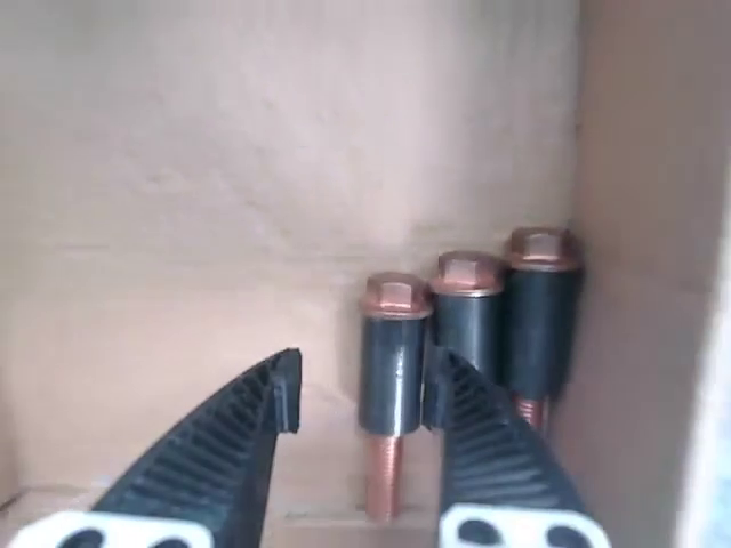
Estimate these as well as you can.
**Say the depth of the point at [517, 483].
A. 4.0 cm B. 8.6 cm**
B

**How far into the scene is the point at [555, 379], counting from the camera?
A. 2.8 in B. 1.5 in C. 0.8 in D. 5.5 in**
D

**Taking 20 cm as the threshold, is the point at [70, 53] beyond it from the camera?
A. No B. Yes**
A

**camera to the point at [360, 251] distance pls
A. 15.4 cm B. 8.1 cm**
A

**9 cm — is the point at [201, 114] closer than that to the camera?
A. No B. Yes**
A

